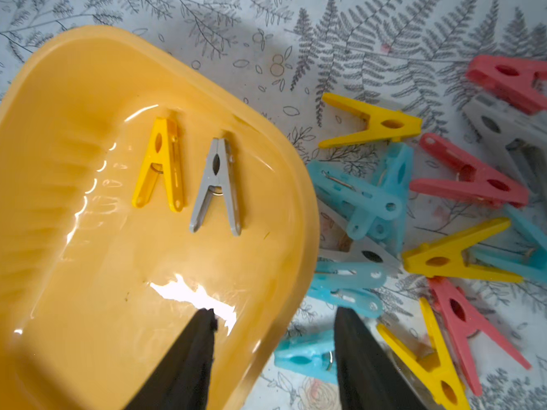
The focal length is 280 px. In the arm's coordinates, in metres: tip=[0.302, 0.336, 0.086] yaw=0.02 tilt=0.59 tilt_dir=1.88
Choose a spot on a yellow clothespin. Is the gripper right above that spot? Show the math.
Yellow clothespin: pixel (158, 165)
Spot straight below the gripper: (280, 312)
Offset right in the image ≈ -0.089 m
Offset up in the image ≈ 0.059 m
Image right, in the arm's axes = (cos(yaw), sin(yaw)) = (cos(0.02), sin(0.02)) = (1.000, 0.020)
Image up, in the arm's axes = (-sin(yaw), cos(yaw)) = (-0.020, 1.000)
Move = offset right · image right + offset up · image up = -0.089 · (1.000, 0.020) + 0.059 · (-0.020, 1.000) = (-0.090, 0.057) m
Goal = tip + move = (0.302, 0.336) + (-0.090, 0.057) = (0.212, 0.393) m
Length of the move = √((-0.090)² + 0.057²) = 0.107 m
Lined up (within 0.02 m)? 0.107 ≥ 0.02, so no
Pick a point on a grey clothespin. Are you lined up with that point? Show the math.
Grey clothespin: pixel (219, 186)
Spot straight below the gripper: (280, 312)
Offset right in the image ≈ -0.048 m
Offset up in the image ≈ 0.046 m
Image right, in the arm's axes = (cos(yaw), sin(yaw)) = (cos(0.02), sin(0.02)) = (1.000, 0.020)
Image up, in the arm's axes = (-sin(yaw), cos(yaw)) = (-0.020, 1.000)
Move = offset right · image right + offset up · image up = -0.048 · (1.000, 0.020) + 0.046 · (-0.020, 1.000) = (-0.049, 0.045) m
Goal = tip + move = (0.302, 0.336) + (-0.049, 0.045) = (0.253, 0.381) m
Length of the move = √((-0.049)² + 0.045²) = 0.067 m
Lined up (within 0.02 m)? 0.067 ≥ 0.02, so no
